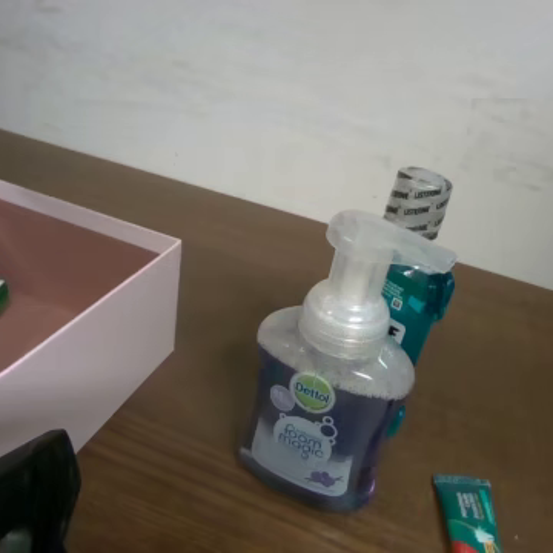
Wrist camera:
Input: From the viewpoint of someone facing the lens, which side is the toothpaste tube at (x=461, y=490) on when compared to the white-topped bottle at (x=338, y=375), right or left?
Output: left
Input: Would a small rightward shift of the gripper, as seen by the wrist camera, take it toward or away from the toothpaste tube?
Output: toward
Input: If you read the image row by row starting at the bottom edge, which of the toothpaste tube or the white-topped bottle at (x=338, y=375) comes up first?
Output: the toothpaste tube
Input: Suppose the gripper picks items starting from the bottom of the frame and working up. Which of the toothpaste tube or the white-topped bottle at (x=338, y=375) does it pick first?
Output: the toothpaste tube
